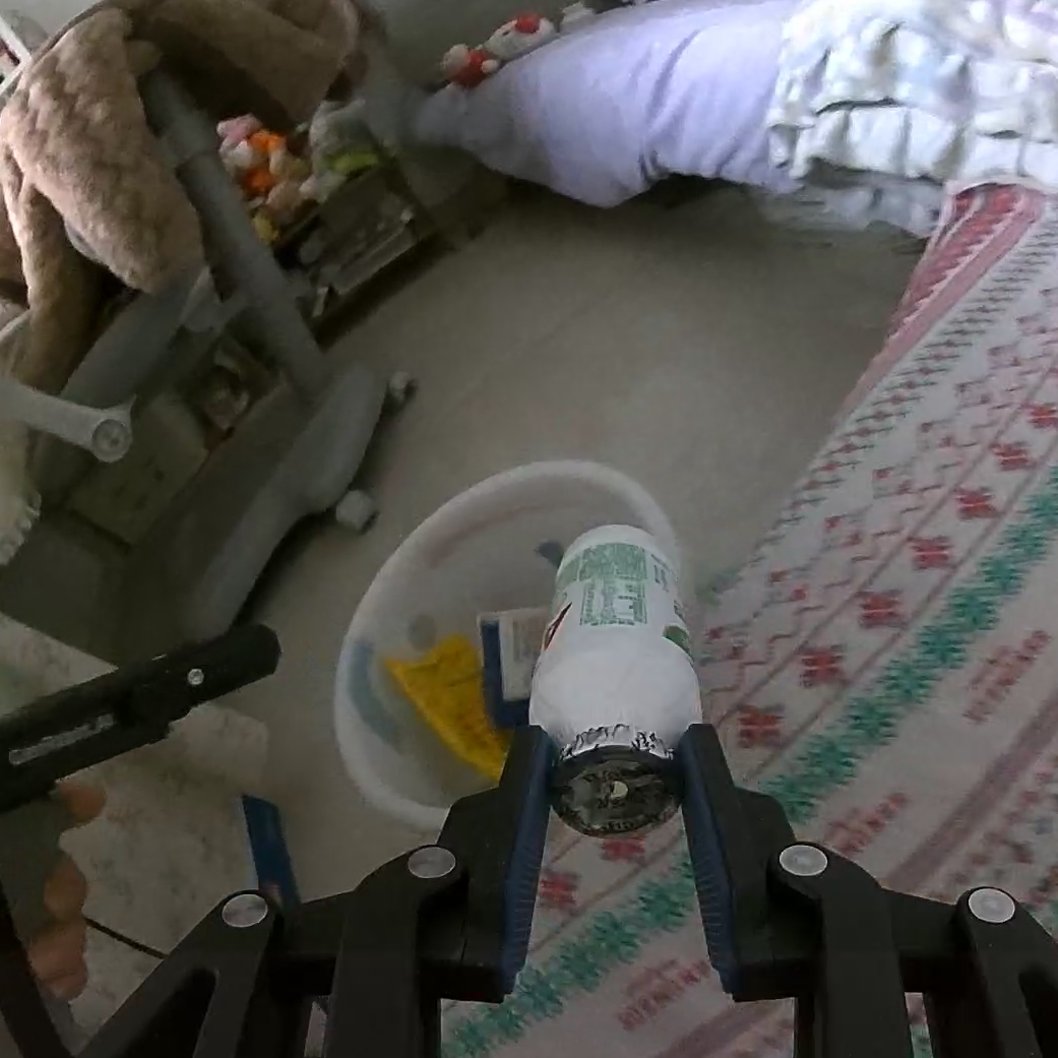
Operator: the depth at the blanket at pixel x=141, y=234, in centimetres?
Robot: about 46.8 centimetres
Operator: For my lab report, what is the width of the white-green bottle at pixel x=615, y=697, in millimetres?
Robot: about 35 millimetres
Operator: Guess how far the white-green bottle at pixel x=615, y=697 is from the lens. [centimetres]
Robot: about 11.9 centimetres
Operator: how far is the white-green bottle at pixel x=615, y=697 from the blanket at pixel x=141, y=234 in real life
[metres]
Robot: about 0.762 metres
